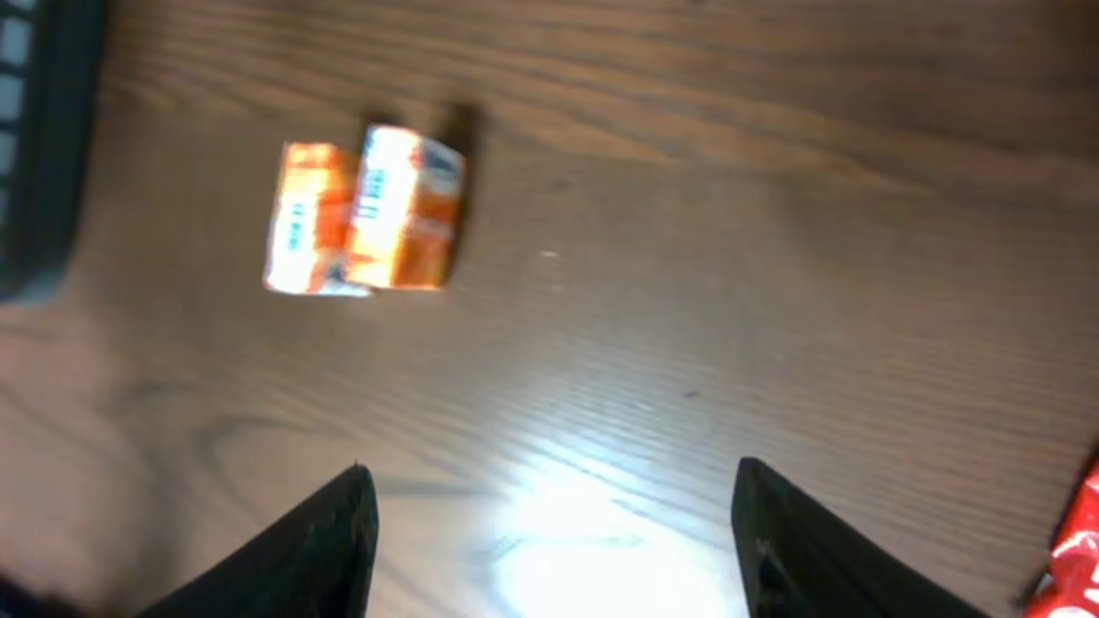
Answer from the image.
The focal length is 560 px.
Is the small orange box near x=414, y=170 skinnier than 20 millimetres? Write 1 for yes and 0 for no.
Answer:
0
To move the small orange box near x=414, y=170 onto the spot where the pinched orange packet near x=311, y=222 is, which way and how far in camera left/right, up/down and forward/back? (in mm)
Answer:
Left: 54 millimetres, then down: 21 millimetres, then forward: 18 millimetres.
